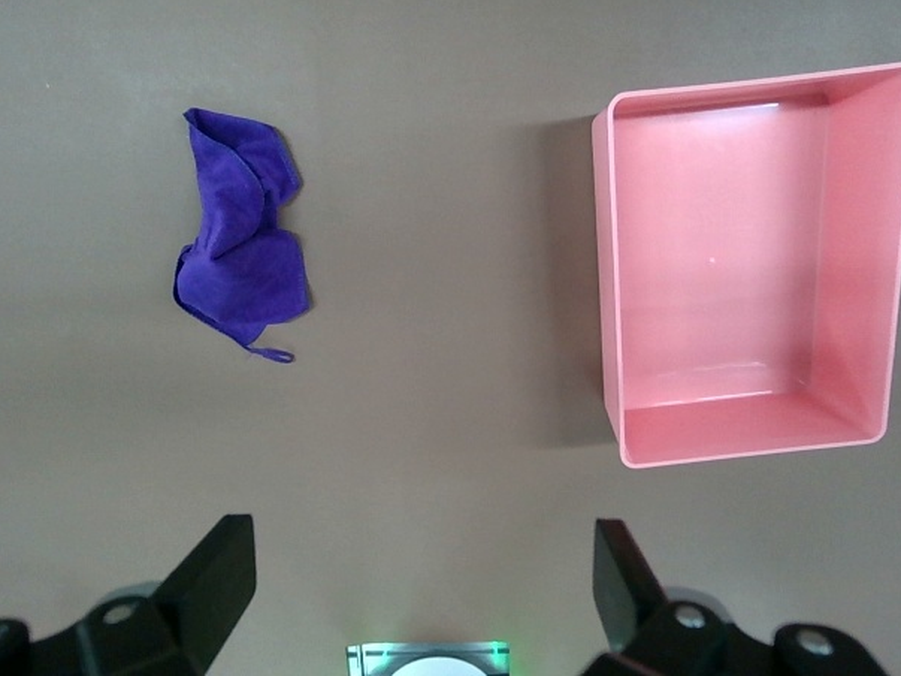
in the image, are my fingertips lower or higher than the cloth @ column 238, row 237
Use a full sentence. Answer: In the image, the fingertips appear lower than the cloth @ column 238, row 237.
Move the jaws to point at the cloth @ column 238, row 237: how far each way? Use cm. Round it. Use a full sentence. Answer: To center the cloth @ column 238, row 237 on the tool axis, the gripper moves 19 centimetres to the left and 9 centimetres up.
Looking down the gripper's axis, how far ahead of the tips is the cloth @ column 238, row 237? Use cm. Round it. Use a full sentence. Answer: Measured along the approach axis, the fingertips are short of the cloth @ column 238, row 237 by 35 centimetres.
